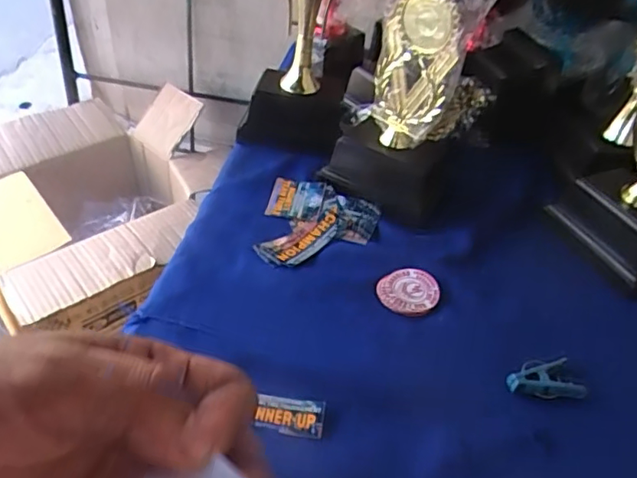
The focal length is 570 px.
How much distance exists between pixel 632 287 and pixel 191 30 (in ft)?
2.443

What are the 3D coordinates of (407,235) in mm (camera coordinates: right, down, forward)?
(84, -3, 542)

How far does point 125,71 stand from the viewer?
938 mm

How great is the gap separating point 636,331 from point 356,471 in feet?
0.878

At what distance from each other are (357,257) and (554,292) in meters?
0.172

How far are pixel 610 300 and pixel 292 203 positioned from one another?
29.6 centimetres

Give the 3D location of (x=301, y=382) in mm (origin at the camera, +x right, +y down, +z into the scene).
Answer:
(-12, 103, 405)

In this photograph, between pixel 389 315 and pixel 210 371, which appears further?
pixel 389 315

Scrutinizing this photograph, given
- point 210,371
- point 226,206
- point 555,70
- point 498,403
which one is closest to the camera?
point 210,371

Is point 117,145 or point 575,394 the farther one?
point 117,145

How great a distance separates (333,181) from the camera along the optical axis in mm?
576

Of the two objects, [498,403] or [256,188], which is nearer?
[498,403]

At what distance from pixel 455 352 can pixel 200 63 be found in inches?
27.95

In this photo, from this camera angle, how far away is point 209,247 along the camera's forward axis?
1.654 ft

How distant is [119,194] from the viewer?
920mm

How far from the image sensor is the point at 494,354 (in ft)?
1.457

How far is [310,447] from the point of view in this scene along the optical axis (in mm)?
376

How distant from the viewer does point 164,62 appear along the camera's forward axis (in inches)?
37.26

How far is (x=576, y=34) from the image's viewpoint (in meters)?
0.666

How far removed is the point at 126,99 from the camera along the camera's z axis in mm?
1007

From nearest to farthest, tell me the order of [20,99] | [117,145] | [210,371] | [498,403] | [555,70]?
[210,371] → [498,403] → [555,70] → [117,145] → [20,99]

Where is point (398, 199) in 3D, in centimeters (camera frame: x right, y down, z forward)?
(7.7, -3.8, 55.2)

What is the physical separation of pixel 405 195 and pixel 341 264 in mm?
102
